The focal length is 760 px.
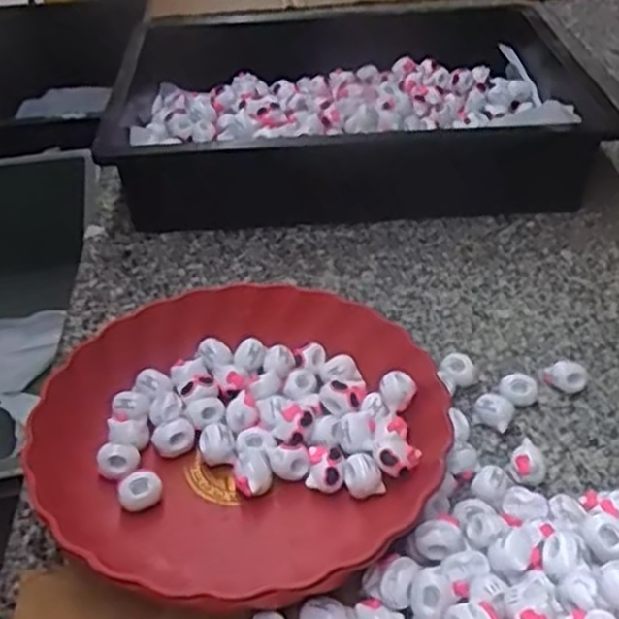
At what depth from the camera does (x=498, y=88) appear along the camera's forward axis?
786mm

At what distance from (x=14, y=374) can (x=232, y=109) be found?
15.14 inches

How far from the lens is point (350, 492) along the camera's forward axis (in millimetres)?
445

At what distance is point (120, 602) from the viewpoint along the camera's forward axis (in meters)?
0.41

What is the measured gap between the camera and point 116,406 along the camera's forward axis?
1.592 ft

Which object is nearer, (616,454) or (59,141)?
(616,454)

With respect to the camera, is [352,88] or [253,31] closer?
[352,88]

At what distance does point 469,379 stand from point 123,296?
0.918 feet

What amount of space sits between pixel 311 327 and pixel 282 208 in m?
0.17

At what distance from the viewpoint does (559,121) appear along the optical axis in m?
0.63

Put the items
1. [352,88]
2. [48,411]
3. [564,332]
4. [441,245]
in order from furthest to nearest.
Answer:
[352,88], [441,245], [564,332], [48,411]

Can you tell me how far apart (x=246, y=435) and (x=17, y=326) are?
51.1cm

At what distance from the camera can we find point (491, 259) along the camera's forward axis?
64.2cm

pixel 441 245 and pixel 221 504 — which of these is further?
pixel 441 245

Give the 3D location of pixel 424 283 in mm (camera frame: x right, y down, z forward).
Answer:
(93, -21, 619)

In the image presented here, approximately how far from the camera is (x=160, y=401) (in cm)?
49.3

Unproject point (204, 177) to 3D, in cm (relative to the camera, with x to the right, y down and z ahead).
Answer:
(-8.9, -11.1, 64.1)

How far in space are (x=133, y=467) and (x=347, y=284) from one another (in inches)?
9.60

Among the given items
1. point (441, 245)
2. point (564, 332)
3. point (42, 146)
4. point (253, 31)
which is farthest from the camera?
point (42, 146)

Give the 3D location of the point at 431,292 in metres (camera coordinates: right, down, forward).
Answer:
(0.097, -0.014, 0.611)

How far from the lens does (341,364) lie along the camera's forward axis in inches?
20.02

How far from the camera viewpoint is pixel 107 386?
48.5 cm

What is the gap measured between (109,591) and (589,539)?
0.25 metres
